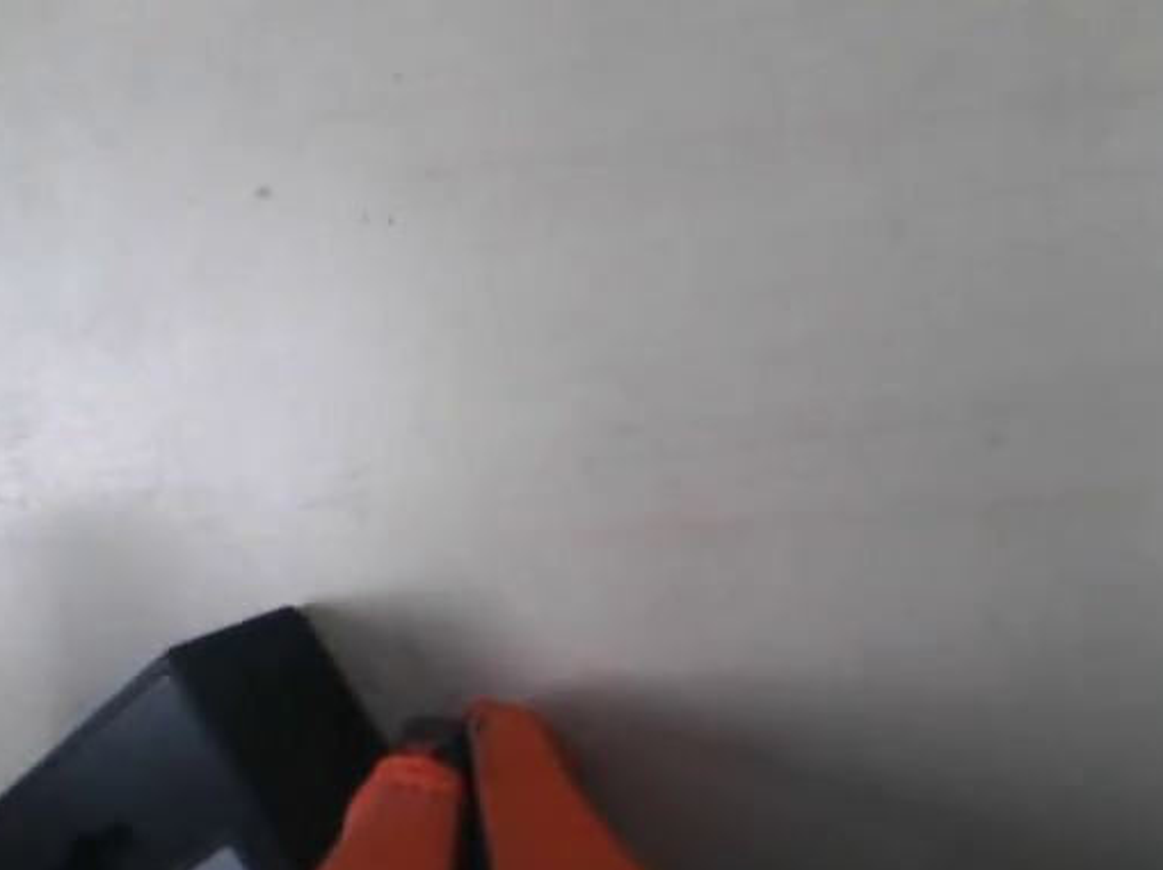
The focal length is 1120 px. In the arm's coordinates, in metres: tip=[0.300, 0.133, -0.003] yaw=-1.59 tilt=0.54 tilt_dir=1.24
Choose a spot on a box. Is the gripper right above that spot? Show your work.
Box: pixel (156, 825)
Spot straight below the gripper: (537, 762)
Gap right in the image ≈ -0.029 m
Gap up in the image ≈ -0.002 m
Image right, in the arm's axes = (cos(yaw), sin(yaw)) = (cos(-1.59), sin(-1.59)) = (-0.019, -1.000)
Image up, in the arm's axes = (-sin(yaw), cos(yaw)) = (1.000, -0.019)
Move = gap right × image right + gap up × image up = -0.029 × (-0.019, -1.000) + (-0.002) × (1.000, -0.019) = (-0.001, 0.029) m
Target = tip + move = (0.300, 0.133) + (-0.001, 0.029) = (0.299, 0.162) m
Length of the move = √((-0.001)² + 0.029²) = 0.029 m
Lined up (within 0.02 m)? 0.029 ≥ 0.02, so no
